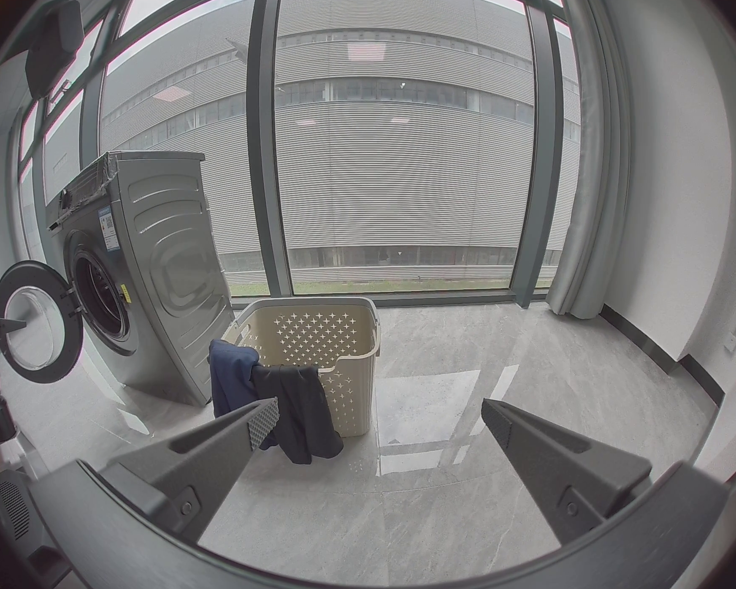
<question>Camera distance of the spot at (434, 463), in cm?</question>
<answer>About 50.4 cm.</answer>
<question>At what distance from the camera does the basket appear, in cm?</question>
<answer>About 71.0 cm.</answer>
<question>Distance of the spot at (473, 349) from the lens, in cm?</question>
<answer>About 92.3 cm.</answer>
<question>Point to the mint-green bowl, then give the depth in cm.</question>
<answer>Not visible.</answer>
